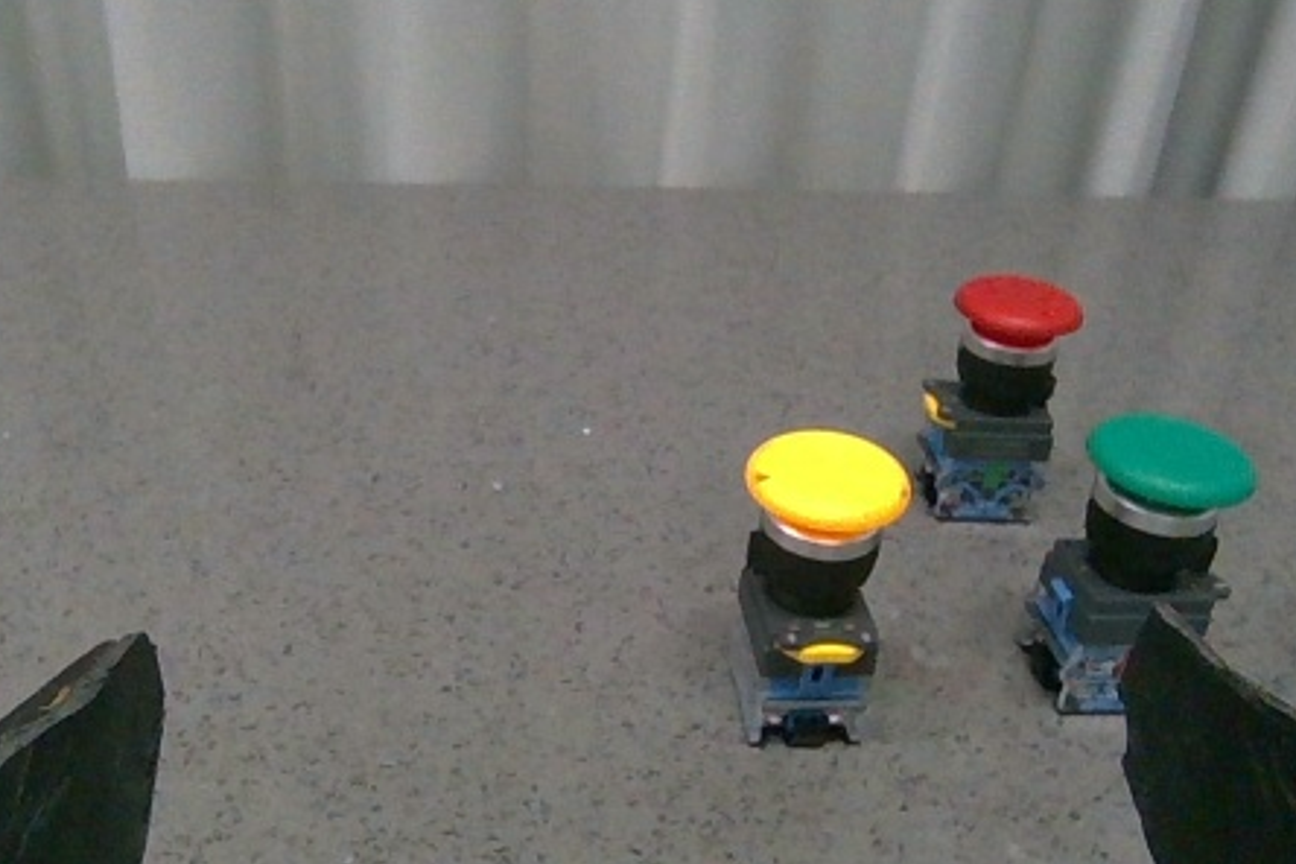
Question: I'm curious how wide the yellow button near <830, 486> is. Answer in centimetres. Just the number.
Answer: 3.8

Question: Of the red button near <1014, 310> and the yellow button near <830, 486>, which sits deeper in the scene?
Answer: red button

